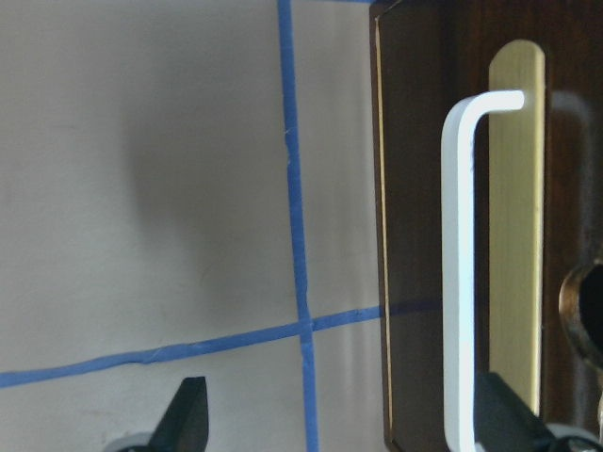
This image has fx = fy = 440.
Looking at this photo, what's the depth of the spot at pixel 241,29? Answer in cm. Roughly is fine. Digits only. 30
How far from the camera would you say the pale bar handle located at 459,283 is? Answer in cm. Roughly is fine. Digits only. 18
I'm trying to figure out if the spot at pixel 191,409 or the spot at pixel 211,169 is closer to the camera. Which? spot at pixel 191,409
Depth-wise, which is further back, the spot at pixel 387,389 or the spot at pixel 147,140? spot at pixel 387,389
